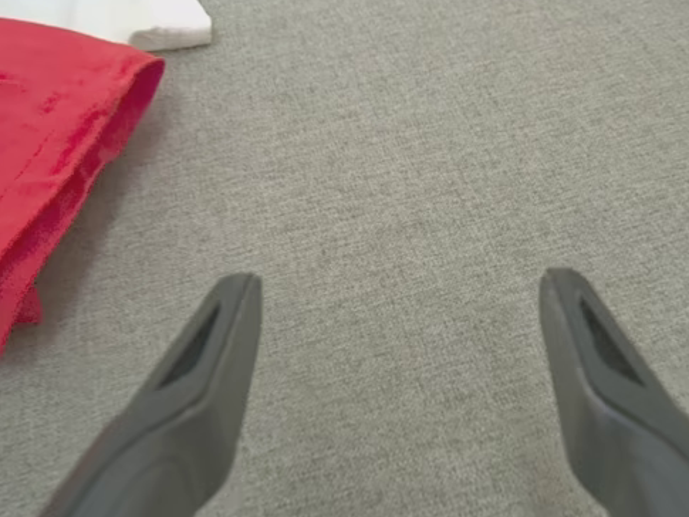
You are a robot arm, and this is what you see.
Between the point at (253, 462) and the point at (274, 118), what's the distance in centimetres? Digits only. 12.0
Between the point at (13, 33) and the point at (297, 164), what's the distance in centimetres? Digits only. 10.0
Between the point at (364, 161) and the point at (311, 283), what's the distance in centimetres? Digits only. 4.7
